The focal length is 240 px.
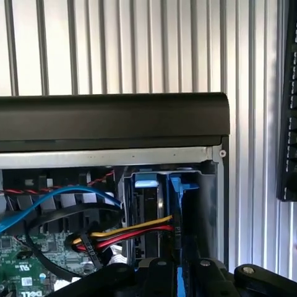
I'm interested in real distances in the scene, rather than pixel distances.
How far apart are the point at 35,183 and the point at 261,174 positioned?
29.1 cm

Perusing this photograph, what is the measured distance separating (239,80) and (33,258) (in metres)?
0.365

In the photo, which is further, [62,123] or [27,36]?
[27,36]

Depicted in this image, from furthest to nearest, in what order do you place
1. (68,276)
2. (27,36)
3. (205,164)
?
1. (27,36)
2. (205,164)
3. (68,276)

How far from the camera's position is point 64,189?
20.9cm

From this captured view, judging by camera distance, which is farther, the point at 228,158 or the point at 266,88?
the point at 266,88

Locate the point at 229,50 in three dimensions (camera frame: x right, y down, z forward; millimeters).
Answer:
(111, -134, 329)

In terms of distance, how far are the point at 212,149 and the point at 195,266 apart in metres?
0.083

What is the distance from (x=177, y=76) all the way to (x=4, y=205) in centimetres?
28.6

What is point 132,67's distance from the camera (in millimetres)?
328

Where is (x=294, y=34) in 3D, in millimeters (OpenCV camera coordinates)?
(191, -149, 310)

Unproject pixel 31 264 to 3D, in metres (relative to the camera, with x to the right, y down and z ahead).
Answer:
(-0.153, 0.152, 0.321)

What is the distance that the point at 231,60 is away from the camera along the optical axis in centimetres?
33.0

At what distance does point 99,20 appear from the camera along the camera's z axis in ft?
1.059

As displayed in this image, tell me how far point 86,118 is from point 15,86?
8.75 inches

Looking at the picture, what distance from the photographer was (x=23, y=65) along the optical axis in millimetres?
325

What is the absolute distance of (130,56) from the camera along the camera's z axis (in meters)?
0.327

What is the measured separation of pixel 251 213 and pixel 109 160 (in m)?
0.270

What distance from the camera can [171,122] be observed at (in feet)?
0.533

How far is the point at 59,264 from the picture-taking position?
322mm

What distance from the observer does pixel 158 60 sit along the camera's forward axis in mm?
328

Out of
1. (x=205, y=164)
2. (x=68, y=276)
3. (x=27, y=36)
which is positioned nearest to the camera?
(x=68, y=276)

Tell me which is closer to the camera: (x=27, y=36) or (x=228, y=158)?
(x=228, y=158)
